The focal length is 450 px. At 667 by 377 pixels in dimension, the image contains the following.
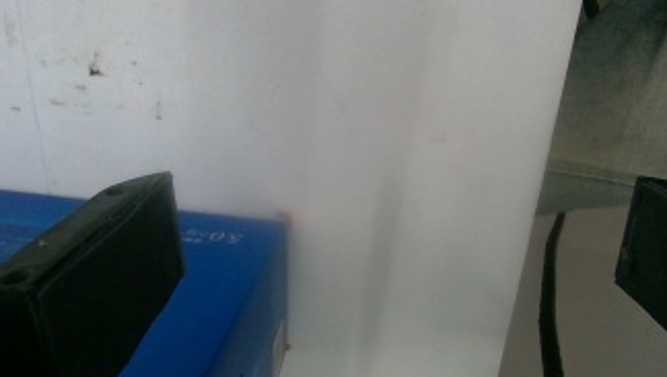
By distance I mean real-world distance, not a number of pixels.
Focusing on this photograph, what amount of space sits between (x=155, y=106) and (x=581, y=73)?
0.321 metres

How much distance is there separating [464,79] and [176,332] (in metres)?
0.179

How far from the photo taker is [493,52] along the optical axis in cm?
22.3

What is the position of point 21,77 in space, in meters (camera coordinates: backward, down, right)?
(-0.261, -0.064, -0.179)

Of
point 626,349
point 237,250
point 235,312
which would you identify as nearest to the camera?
point 235,312

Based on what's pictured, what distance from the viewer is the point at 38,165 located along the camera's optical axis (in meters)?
0.281

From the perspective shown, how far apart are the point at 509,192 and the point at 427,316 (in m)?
0.094

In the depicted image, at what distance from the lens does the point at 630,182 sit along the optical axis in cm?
35.0

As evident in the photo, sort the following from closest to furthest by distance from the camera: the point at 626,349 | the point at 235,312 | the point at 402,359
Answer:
the point at 235,312
the point at 402,359
the point at 626,349

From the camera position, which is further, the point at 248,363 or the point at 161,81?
the point at 161,81

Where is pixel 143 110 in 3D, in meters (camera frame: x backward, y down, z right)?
(-0.259, -0.045, -0.109)

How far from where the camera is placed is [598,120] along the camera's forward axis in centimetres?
34.1

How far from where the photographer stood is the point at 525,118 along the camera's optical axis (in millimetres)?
232

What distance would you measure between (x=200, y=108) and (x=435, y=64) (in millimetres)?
132

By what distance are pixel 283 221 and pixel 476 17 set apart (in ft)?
0.512

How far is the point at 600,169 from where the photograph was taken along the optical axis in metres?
0.350

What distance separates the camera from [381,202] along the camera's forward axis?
0.259 metres

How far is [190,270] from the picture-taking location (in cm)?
21.7

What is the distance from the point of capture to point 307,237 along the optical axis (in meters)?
0.274

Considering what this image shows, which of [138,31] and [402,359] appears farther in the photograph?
[402,359]

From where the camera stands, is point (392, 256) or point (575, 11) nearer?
point (575, 11)

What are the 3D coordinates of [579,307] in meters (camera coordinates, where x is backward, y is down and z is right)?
(-1.043, 0.285, 0.586)

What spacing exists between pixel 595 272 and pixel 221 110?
103.5 centimetres
